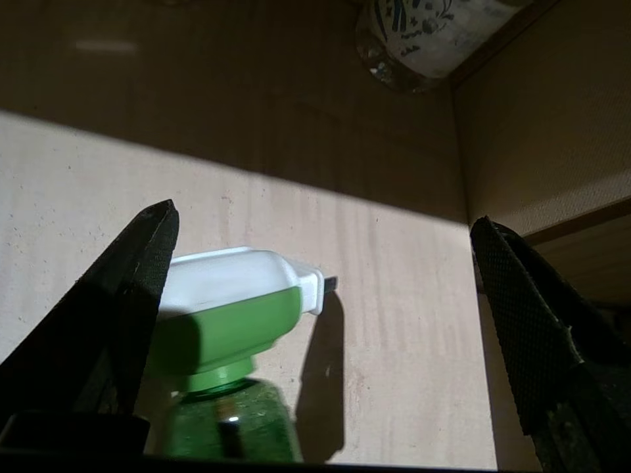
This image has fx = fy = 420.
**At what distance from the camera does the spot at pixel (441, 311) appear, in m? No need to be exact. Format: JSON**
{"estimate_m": 0.24}

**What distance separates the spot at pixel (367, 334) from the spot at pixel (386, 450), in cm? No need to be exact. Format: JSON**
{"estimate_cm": 5}

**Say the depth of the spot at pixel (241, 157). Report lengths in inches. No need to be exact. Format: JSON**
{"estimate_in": 9}

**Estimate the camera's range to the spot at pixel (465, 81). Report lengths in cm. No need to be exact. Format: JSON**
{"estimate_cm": 30}

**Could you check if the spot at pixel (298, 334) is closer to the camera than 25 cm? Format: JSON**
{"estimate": true}

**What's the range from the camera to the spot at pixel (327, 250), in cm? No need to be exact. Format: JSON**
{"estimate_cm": 22}

